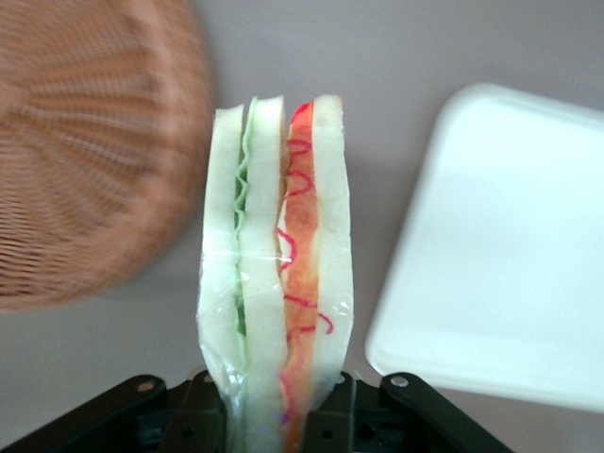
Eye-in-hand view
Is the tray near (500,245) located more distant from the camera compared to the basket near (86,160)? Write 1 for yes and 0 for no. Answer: 1
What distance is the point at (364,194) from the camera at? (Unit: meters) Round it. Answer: ~0.30 meters
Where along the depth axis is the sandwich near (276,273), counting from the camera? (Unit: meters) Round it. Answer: ~0.11 meters
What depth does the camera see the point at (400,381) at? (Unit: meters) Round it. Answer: ~0.11 meters
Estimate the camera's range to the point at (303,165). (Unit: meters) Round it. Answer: ~0.12 meters
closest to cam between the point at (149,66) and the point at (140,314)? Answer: The point at (149,66)
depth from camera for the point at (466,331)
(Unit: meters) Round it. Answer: ~0.35 meters
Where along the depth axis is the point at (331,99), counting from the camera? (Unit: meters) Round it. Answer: ~0.13 meters
